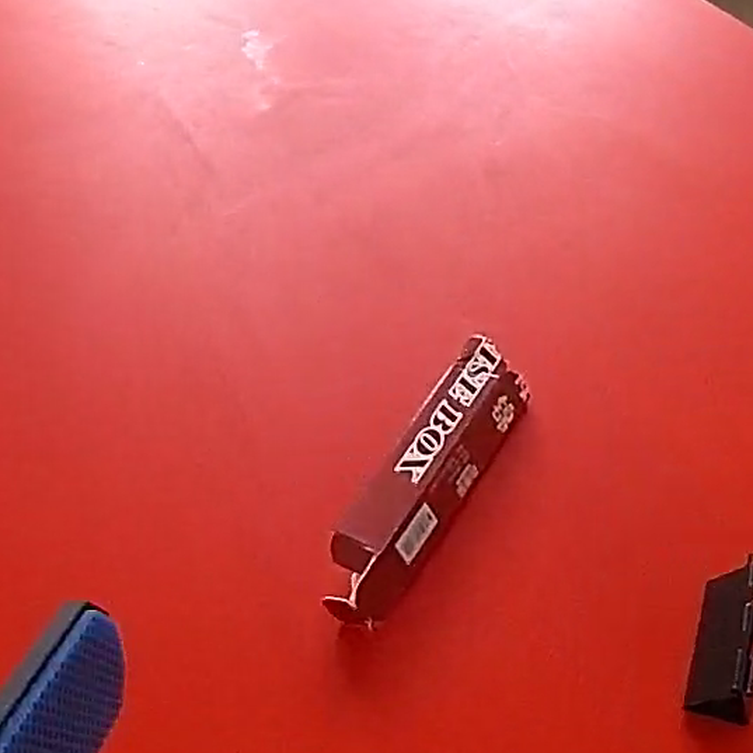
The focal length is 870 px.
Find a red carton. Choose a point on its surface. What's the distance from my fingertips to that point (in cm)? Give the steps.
Where the fingertips would meet: at (469, 604), depth ≈ 13.1 cm
Red carton: at (401, 513), depth ≈ 23.1 cm
Ahead = object depth − fingertip depth = 23.1 − 13.1 = 10.0 cm
Right of the fingertips ≈ -1.8 cm
Down from the fingertips ≈ 0.2 cm
Straight-line distance = √(ahead² + right² + down²) = √(10.0² + (-1.8)² + 0.2²) = 10.2 cm
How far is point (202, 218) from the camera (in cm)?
32.1
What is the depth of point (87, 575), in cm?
22.8
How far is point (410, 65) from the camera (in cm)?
39.6
